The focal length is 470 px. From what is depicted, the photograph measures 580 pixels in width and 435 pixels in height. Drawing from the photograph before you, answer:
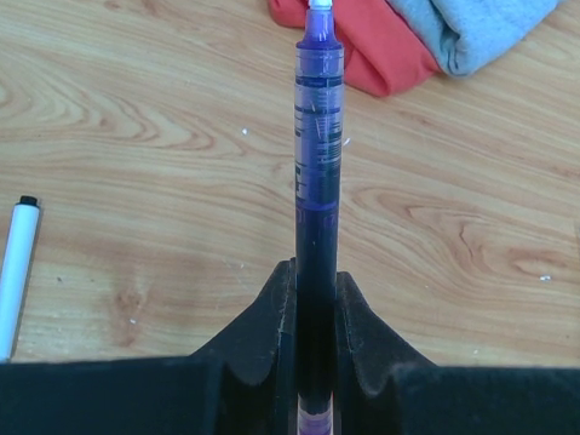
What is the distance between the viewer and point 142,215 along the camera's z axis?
24.3 centimetres

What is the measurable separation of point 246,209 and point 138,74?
0.095 metres

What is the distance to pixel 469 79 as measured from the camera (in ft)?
1.128

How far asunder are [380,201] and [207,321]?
125 mm

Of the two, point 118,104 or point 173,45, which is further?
point 173,45

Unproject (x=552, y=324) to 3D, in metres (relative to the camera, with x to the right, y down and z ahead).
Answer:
(0.174, 0.071, 0.301)

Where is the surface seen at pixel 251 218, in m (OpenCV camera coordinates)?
(-0.021, 0.001, 0.260)

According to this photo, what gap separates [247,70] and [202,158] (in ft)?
0.214

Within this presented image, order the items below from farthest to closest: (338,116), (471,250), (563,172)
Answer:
(563,172), (471,250), (338,116)

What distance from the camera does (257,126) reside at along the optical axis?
10.95 inches

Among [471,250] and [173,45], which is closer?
[173,45]

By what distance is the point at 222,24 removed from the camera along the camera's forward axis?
11.49 inches

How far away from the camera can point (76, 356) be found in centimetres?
21.5

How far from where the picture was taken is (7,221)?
0.224 m

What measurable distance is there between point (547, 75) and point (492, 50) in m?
0.092

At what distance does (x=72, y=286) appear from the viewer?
0.734 ft

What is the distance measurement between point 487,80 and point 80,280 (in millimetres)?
307

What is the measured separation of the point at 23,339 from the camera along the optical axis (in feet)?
0.694

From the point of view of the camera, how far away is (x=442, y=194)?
304mm

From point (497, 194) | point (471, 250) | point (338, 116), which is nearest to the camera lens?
point (338, 116)

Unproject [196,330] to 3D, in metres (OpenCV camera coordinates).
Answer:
(-0.045, 0.055, 0.234)

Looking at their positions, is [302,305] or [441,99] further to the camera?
[441,99]

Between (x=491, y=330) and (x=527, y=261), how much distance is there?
2.35 inches
